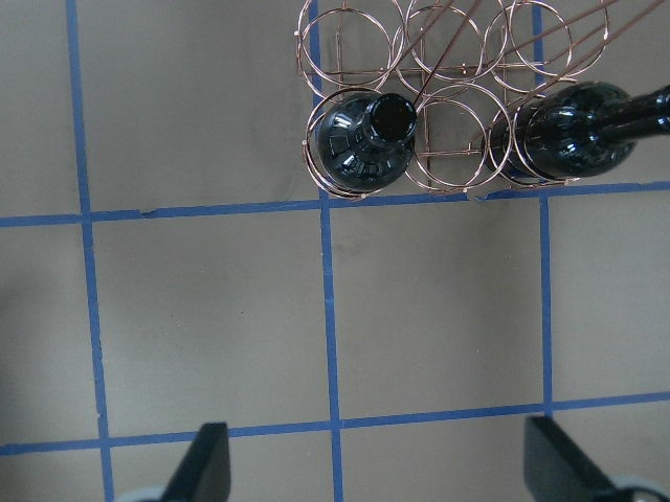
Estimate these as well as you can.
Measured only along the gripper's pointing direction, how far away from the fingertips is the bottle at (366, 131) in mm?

roughly 116 millimeters

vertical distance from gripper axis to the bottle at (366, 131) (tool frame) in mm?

114 millimeters up

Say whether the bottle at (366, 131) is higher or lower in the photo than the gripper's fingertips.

higher

